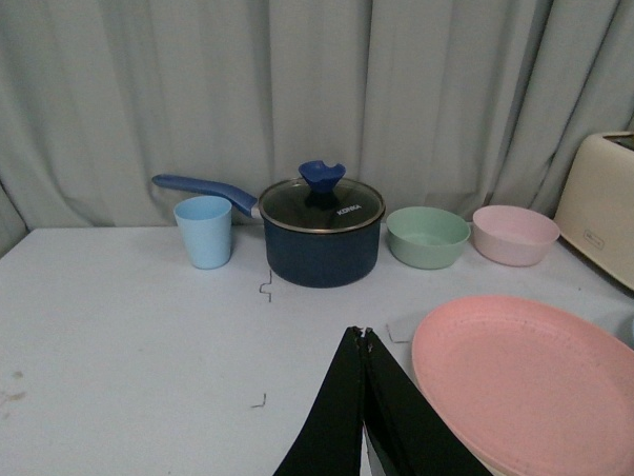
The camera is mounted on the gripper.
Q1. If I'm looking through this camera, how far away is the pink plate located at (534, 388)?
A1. Roughly 0.402 metres.

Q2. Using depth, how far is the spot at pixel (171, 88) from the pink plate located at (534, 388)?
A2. Approximately 0.545 metres.

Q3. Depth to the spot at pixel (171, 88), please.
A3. That's 0.549 metres.

